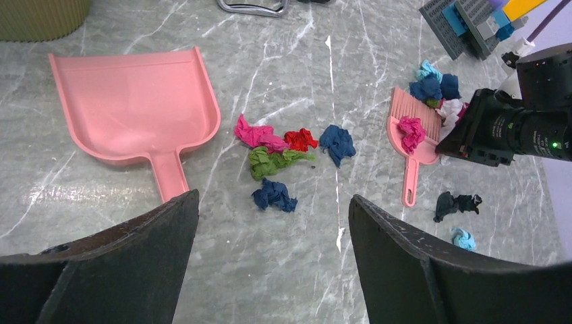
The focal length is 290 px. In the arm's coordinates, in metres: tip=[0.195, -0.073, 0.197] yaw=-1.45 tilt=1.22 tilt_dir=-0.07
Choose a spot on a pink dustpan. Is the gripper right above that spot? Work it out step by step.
Pink dustpan: at (141, 111)
Where the gripper would land: (198, 224)
Offset right in the picture ≈ -0.071 m
Offset up in the picture ≈ 0.113 m
Picture right, in the arm's axes = (cos(yaw), sin(yaw)) = (cos(-1.45), sin(-1.45)) = (0.121, -0.993)
Picture up, in the arm's axes = (-sin(yaw), cos(yaw)) = (0.993, 0.121)
Move = offset right × picture right + offset up × picture up = -0.071 × (0.121, -0.993) + 0.113 × (0.993, 0.121) = (0.104, 0.084) m
Goal = tip + move = (0.195, -0.073) + (0.104, 0.084) = (0.299, 0.011) m
Length of the move = √(0.104² + 0.084²) = 0.134 m
Lined up (within 0.02 m)? 0.134 ≥ 0.02, so no
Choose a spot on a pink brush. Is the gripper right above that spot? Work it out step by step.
Pink brush: at (408, 106)
Where the gripper would land: (198, 224)
Offset right in the picture ≈ 0.332 m
Offset up in the picture ≈ 0.214 m
Picture right, in the arm's axes = (cos(yaw), sin(yaw)) = (cos(-1.45), sin(-1.45)) = (0.121, -0.993)
Picture up, in the arm's axes = (-sin(yaw), cos(yaw)) = (0.993, 0.121)
Move = offset right × picture right + offset up × picture up = 0.332 × (0.121, -0.993) + 0.214 × (0.993, 0.121) = (0.253, -0.304) m
Goal = tip + move = (0.195, -0.073) + (0.253, -0.304) = (0.448, -0.377) m
Length of the move = √(0.253² + (-0.304)²) = 0.396 m
Lined up (within 0.02 m)? 0.396 ≥ 0.02, so no
